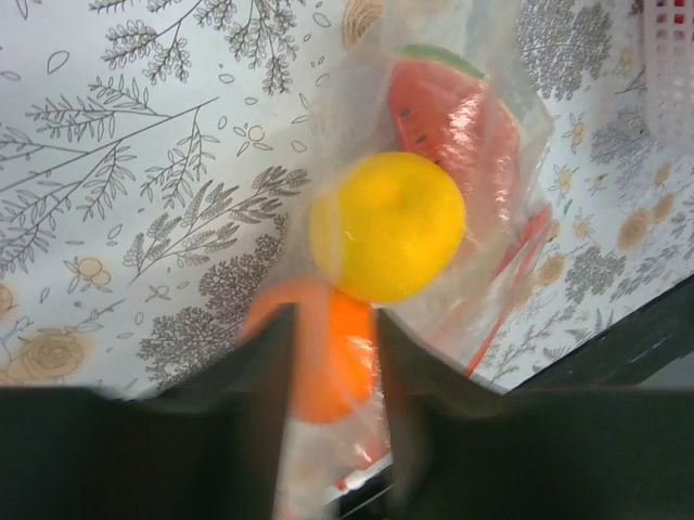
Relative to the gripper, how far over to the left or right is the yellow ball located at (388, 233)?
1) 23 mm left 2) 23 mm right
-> 2
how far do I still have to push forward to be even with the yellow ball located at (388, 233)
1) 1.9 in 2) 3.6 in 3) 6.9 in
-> 1
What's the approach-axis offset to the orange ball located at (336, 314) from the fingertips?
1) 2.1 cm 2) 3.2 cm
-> 2
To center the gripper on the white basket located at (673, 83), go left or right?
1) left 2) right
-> 2
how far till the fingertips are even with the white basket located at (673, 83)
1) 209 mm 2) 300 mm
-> 1
